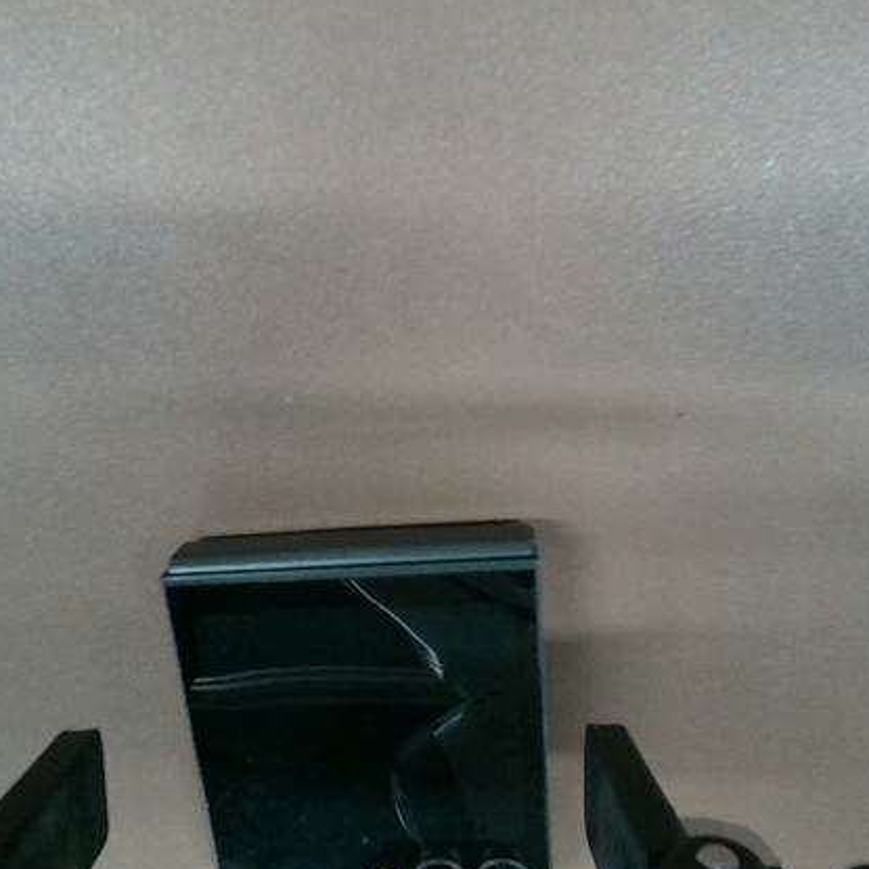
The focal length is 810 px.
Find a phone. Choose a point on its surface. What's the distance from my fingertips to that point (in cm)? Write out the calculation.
Where the fingertips would meet: pixel (349, 743), depth ~ 16.4 cm
Phone: pixel (363, 662), depth ~ 15.4 cm
Ahead = object depth - fingertip depth = 15.4 - 16.4 = -1.0 cm
Right of the fingertips ~ 0.3 cm
Down from the fingertips ~ -1.9 cm
Straight-line distance = sqrt(ahead**2 + right**2 + down**2) = sqrt((-1.0)**2 + 0.3**2 + (-1.9)**2) = 2.2 cm
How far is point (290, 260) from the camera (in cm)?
14.7
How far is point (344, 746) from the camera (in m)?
0.16
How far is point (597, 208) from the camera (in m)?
0.14
